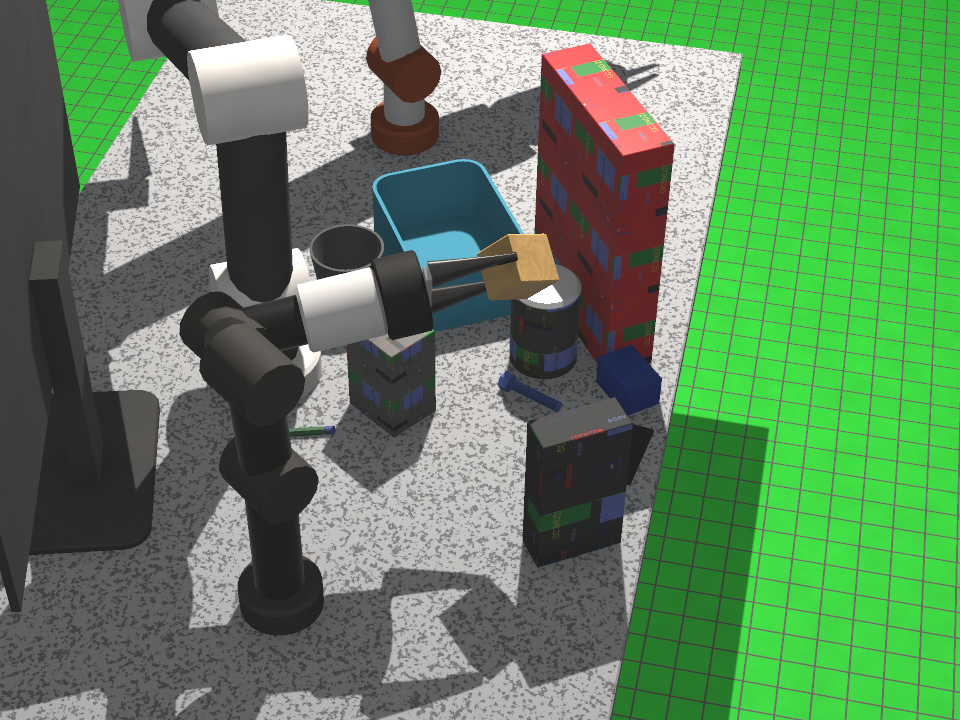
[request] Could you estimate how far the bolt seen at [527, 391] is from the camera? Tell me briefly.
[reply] In this image, the depth of the bolt seen at [527, 391] is roughly 6.0 ft.
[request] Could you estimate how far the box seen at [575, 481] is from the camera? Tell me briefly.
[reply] In this image, the depth of the box seen at [575, 481] is roughly 5.3 ft.
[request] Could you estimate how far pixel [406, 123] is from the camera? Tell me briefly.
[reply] In this image, the depth of pixel [406, 123] is roughly 7.1 ft.
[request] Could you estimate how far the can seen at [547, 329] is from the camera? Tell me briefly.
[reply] In this image, the depth of the can seen at [547, 329] is roughly 6.0 ft.
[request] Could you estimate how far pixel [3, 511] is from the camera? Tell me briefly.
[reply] In this image, the depth of pixel [3, 511] is roughly 4.6 ft.
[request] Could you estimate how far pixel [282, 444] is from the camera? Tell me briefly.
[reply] In this image, the depth of pixel [282, 444] is roughly 4.8 ft.
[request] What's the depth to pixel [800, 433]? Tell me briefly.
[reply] Along the camera's viewing axis, pixel [800, 433] is 9.1 ft out.
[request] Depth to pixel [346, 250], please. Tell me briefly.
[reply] From the lens, pixel [346, 250] is about 6.4 ft away.
